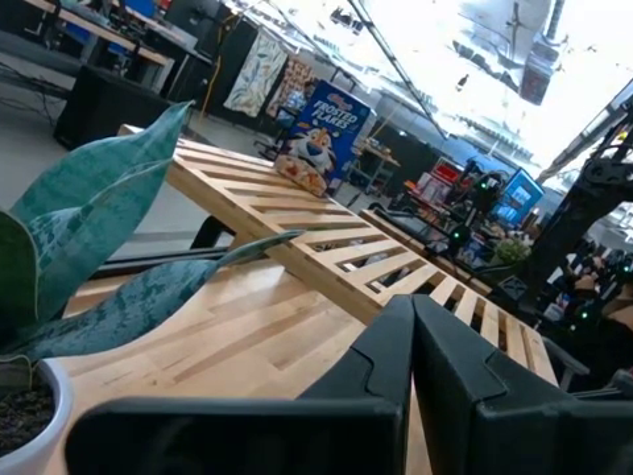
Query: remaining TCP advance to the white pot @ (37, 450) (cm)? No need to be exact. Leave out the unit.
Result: 4
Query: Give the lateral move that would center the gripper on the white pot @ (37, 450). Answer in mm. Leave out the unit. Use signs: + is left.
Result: +157
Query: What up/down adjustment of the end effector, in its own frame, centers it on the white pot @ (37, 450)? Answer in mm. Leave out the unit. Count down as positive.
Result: +92
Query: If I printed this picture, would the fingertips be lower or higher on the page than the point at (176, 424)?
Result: higher
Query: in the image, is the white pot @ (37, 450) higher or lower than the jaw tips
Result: lower
